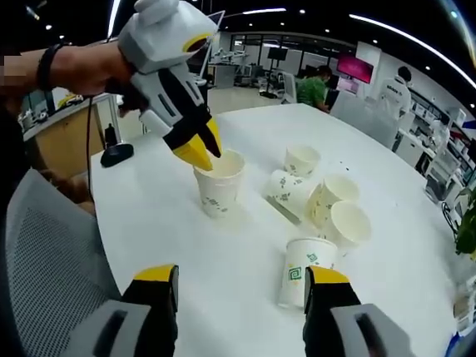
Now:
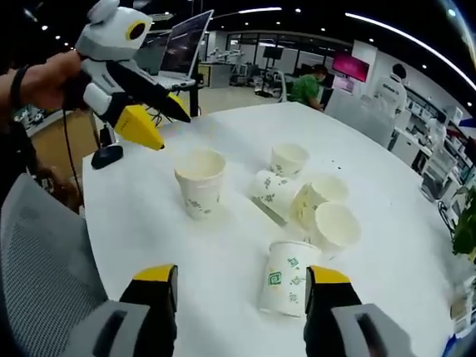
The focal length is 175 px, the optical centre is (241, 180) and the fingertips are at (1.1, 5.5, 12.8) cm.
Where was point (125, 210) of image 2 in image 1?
[137, 208]
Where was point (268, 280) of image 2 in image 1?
[288, 275]
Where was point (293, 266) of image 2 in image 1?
[312, 261]
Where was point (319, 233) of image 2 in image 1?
[335, 230]
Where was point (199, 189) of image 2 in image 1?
[218, 187]
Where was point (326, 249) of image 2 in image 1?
[341, 245]
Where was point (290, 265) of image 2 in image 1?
[310, 260]
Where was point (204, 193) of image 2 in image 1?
[222, 192]
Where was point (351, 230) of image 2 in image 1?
[363, 228]
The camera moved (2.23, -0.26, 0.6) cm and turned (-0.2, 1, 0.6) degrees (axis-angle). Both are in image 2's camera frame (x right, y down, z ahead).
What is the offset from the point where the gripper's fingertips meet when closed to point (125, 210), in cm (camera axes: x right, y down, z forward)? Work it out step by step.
Same point in image 1: (137, 208)
Lens distortion: too large to triangulate
Depth ≈ 26.6 cm
Right of the camera ≈ -21.2 cm
Down from the camera ≈ 5.4 cm
Offset = (right, down, depth) - fingertips = (-21.2, 5.4, 26.6) - (1.1, 5.5, 12.8) = (-22.3, -0.1, 13.8) cm
Between the fingers? no
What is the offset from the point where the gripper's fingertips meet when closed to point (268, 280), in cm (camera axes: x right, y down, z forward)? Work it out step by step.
Same point in image 1: (288, 275)
Lens distortion: too large to triangulate
Depth ≈ 17.2 cm
Right of the camera ≈ 3.1 cm
Down from the camera ≈ 11.2 cm
Offset = (right, down, depth) - fingertips = (3.1, 11.2, 17.2) - (1.1, 5.5, 12.8) = (2.0, 5.7, 4.4) cm
Between the fingers? no
